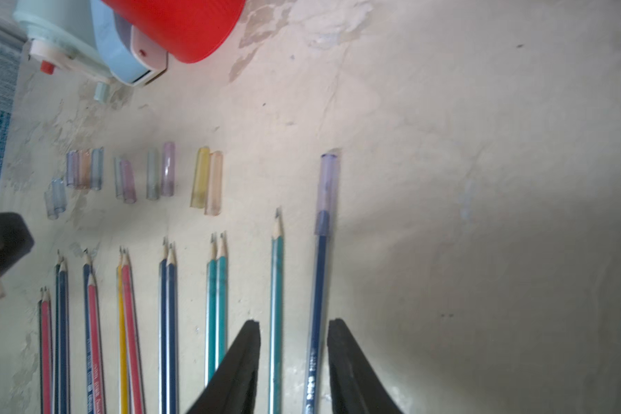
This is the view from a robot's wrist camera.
Q: How should I move — left/right, up/down — so the gripper aims at the loose covers at <215, 183>? Use centimetres.
A: 6.6 cm to the left, 1.6 cm up
Q: How far sideways must you move the gripper to be aligned with the dark blue capped pencil at <319, 286>? Use centimetres.
A: 1.5 cm to the right
Q: Is the tool tip left of the bare teal pencil at <277, 286>? (yes/no)
A: no
Q: Robot self-check: advance 3 cm in gripper direction; still short of the dark blue capped pencil at <319, 286>? (yes/no)
A: yes
